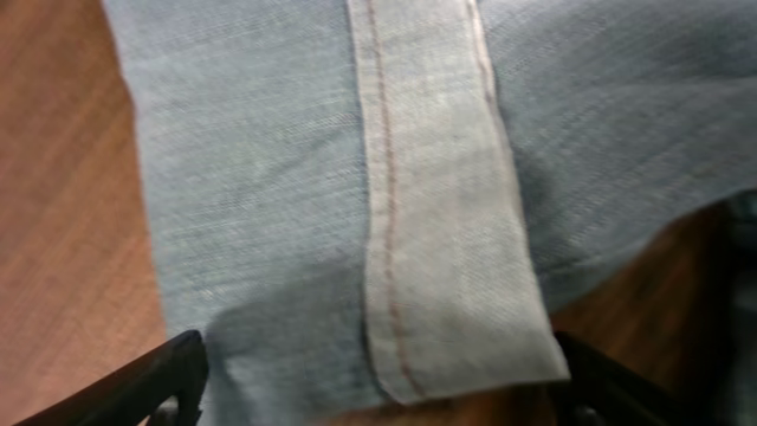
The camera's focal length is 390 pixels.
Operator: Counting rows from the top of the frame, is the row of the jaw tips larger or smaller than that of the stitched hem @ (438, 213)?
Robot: Larger.
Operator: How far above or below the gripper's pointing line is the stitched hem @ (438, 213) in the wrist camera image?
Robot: Up: 1.1 in.
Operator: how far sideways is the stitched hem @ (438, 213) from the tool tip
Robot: Right: 0.6 in.
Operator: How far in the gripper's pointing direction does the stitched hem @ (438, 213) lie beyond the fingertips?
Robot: 0.8 in.
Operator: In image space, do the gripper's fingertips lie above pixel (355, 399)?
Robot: Yes.
